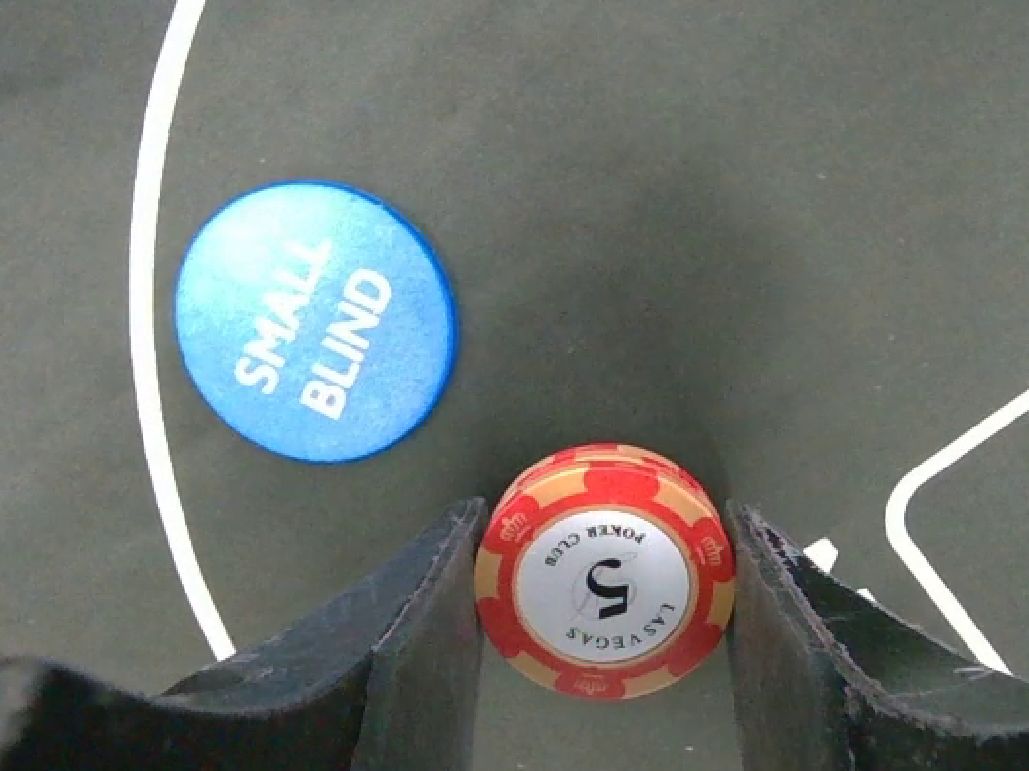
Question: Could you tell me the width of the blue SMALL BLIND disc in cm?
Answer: 4.9 centimeters

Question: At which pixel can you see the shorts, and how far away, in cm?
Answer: I can't find the shorts in this picture.

